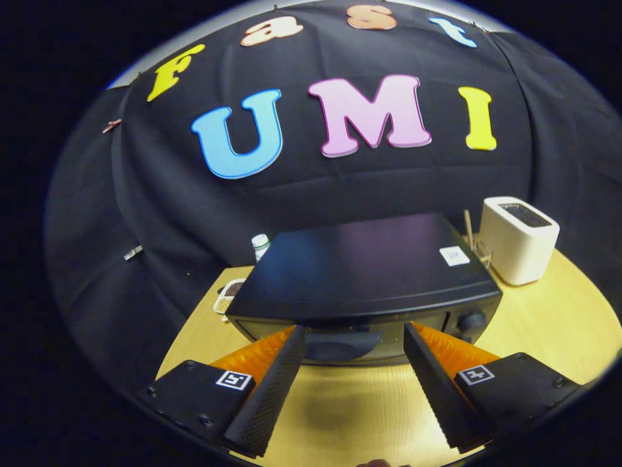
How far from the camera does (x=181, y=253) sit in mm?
785

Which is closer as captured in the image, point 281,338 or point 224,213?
point 281,338

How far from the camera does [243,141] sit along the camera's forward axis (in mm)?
671

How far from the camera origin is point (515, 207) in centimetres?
33.2

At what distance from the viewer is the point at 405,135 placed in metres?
0.605

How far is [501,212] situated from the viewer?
1.057 feet

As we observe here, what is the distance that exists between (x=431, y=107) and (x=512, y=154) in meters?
0.464

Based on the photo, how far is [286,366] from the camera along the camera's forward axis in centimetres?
10.0

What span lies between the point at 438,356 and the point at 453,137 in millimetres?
826

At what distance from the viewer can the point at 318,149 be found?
0.666 meters

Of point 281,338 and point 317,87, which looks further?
point 317,87

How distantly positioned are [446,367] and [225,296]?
579 millimetres

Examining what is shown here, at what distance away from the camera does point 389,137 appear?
61.8 centimetres

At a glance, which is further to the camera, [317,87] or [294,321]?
[317,87]

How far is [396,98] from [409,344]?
785 mm

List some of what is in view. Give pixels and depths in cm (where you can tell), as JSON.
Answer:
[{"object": "toaster oven", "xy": [362, 281], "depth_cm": 22.5}, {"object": "desk", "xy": [557, 317]}]

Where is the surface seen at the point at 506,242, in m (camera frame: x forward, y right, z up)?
(0.306, 0.408, -0.018)

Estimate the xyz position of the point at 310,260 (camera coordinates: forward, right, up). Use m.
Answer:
(0.294, -0.001, -0.043)
